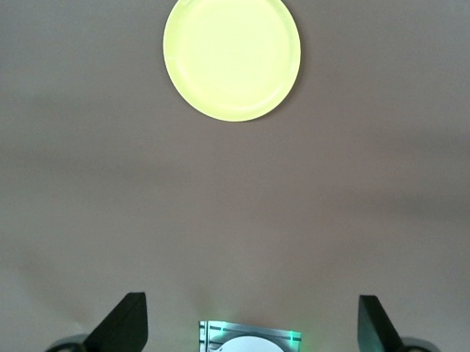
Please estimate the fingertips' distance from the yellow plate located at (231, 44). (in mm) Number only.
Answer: 402
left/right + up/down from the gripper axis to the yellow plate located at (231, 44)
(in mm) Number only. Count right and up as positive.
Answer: (-51, 196)
